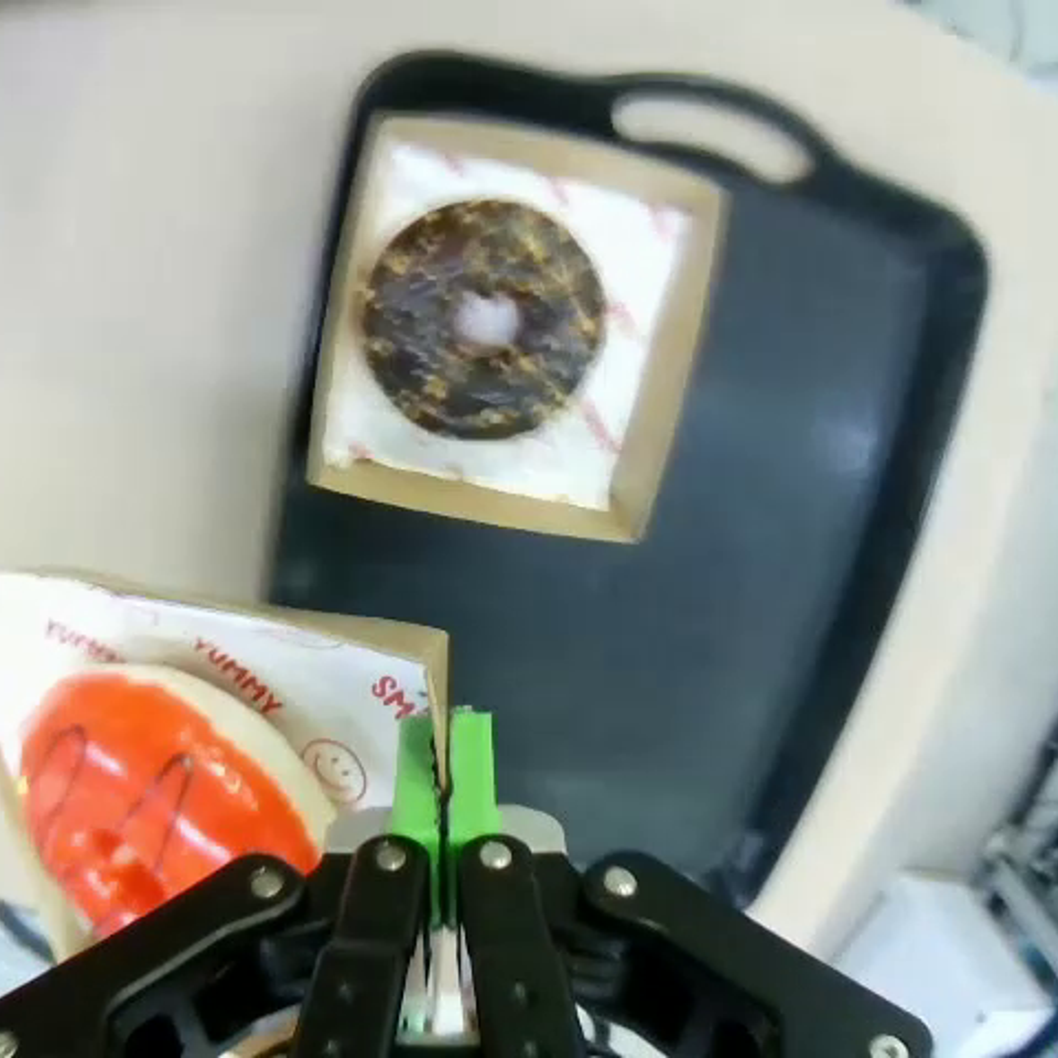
Q: How far is the chocolate donut @ <483, 316> from me, looking through this camera (centimeters)?
A: 28.2
Q: What's the actual width across the chocolate donut @ <483, 316> (centimeters)?
A: 8.8
Q: Give me the depth of the red donut @ <155, 783>. In centimeters, please.
A: 14.1
